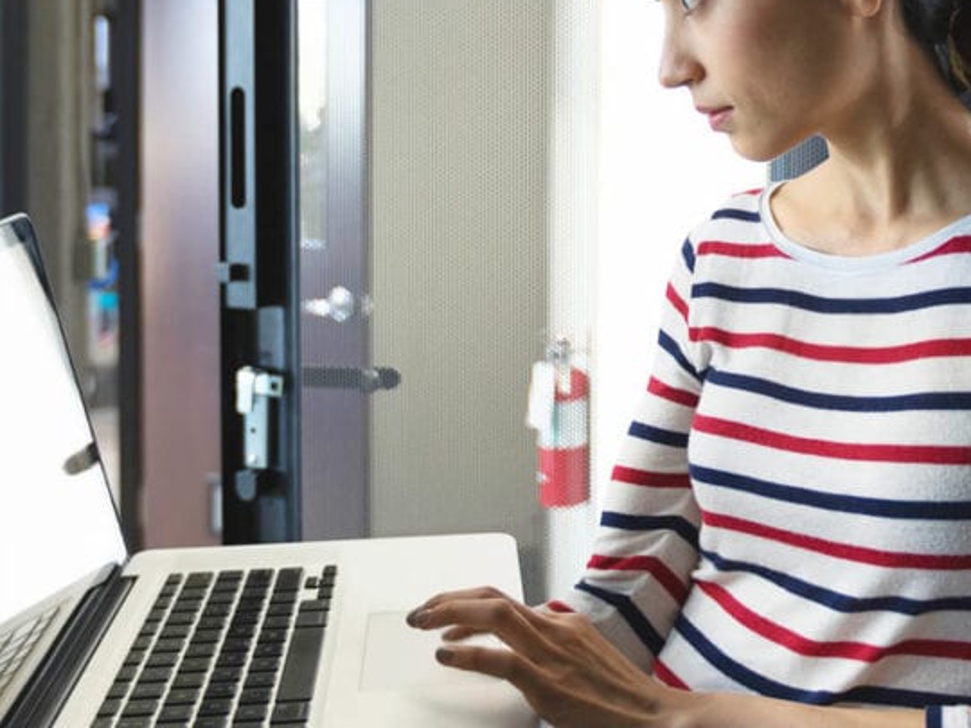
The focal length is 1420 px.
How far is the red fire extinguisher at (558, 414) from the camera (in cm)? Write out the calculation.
Edges: (558, 337), (561, 509)
Physical size: about 19.5 cm
Apparent size = sqrt((561 - 558)^2 + (509 - 337)^2) = 172 px
Distance = focal length * physical size / apparent size = 1420 * 19.5 / 172 = 161.0 cm
